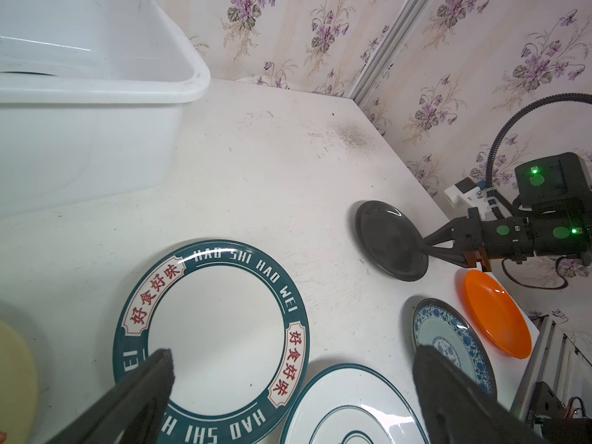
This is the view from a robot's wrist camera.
Q: Tell me how far it is between the surface at x=412, y=262 and the surface at x=556, y=278.
A: 15.3 inches
Q: Find the depth of the surface at x=412, y=262.
A: 17.3 inches
Q: Give an estimate of the distance between the surface at x=186, y=261 and the surface at x=382, y=301.
A: 10.9 inches
Q: Which is closer to where the photo was taken from, the surface at x=186, y=261 or the surface at x=246, y=182?
A: the surface at x=186, y=261
